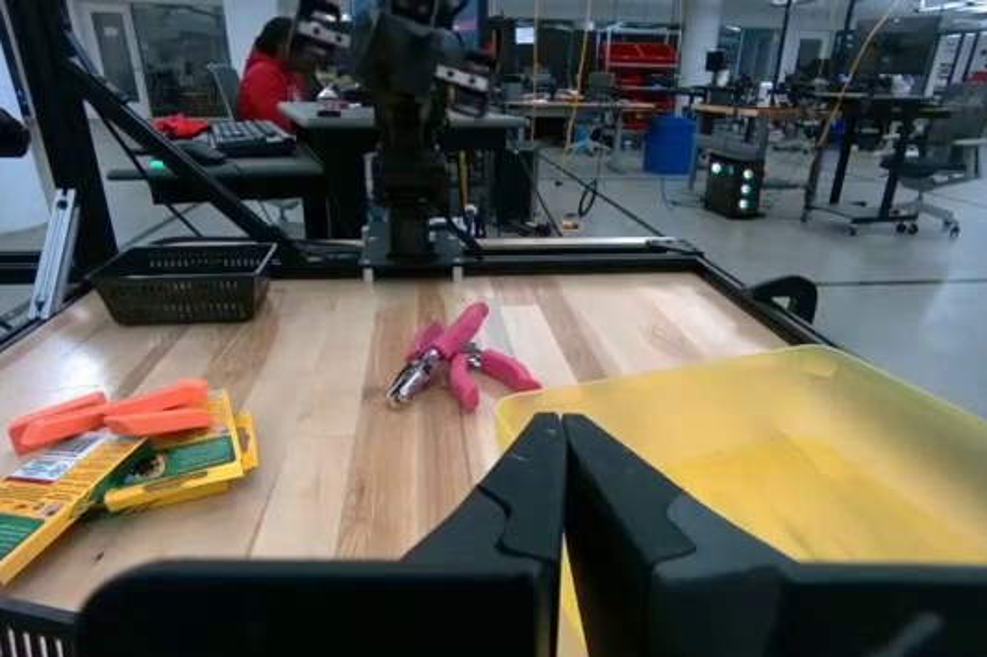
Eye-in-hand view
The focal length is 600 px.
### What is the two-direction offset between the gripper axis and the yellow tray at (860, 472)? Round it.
Right by 22 centimetres and down by 17 centimetres

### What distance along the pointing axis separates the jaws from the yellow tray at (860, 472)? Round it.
24 centimetres

